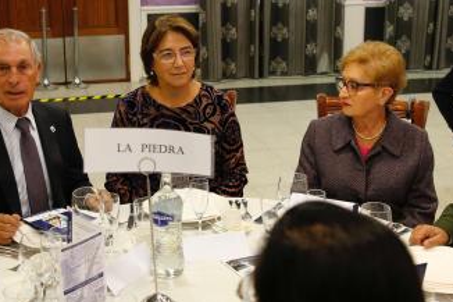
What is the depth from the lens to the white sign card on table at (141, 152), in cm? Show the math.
Edges: (83, 150), (214, 153)
Real span across the view ≈ 39.1 cm
Span in the image = √((214 - 83)² + (153 - 150)²) = 131 px
Focal length ≈ 700 px
Distance from the camera = focal length × real span / span in the image = 700 × 39.1 / 131 = 208.9 cm
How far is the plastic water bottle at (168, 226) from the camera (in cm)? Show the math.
Edges: (166, 173), (167, 278)
Real span across the view ≈ 31.0 cm
Span in the image = √((167 - 166)² + (278 - 173)²) = 105 px
Distance from the camera = focal length × real span / span in the image = 700 × 31.0 / 105 = 206.7 cm
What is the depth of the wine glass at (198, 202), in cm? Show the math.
Edges: (199, 177), (199, 228)
Real span across the view ≈ 18.6 cm
Span in the image = 228 - 177 = 51 px
Distance from the camera = focal length × real span / span in the image = 700 × 18.6 / 51 = 255.3 cm
